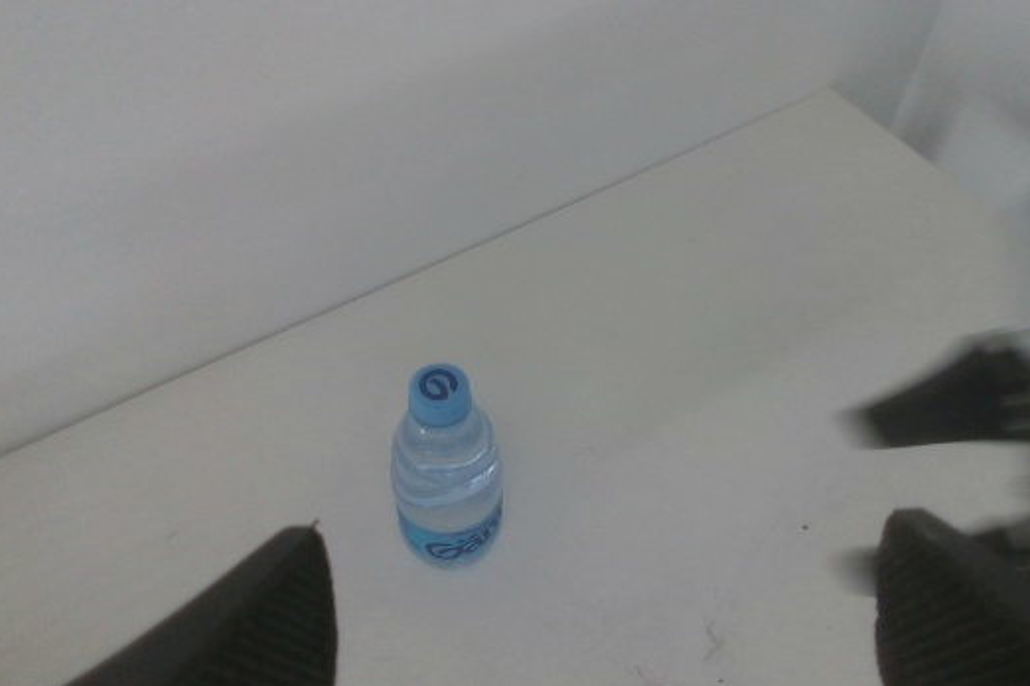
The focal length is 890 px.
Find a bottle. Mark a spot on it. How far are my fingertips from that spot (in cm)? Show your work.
Where the fingertips would meet: at (603, 587), depth ≈ 11.9 cm
Bottle: at (444, 454), depth ≈ 47.5 cm
Forward = object depth - fingertip depth = 47.5 - 11.9 = 35.6 cm
Right of the fingertips ≈ -7.2 cm
Down from the fingertips ≈ 2.2 cm
Straight-line distance = √(forward² + right² + down²) = √(35.6² + (-7.2)² + 2.2²) = 36.4 cm
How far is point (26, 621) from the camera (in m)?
0.550
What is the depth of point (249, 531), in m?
0.596
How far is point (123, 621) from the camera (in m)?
0.554
